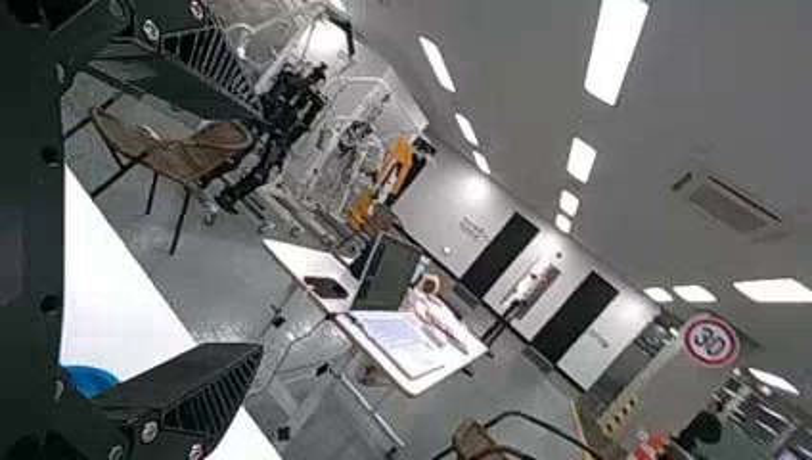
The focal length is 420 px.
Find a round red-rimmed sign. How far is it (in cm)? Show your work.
Pixel: (711, 340)
Edge pixels: (711, 317), (711, 365)
Size in pixels = 365 - 317 = 48 px
Real size ≈ 44.8 cm
Distance from the camera = focal length · real size / size in pixels = 420 · 44.8 / 48 = 392.0 cm
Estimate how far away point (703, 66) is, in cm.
250.4
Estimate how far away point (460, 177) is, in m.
8.518
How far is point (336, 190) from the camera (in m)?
5.626
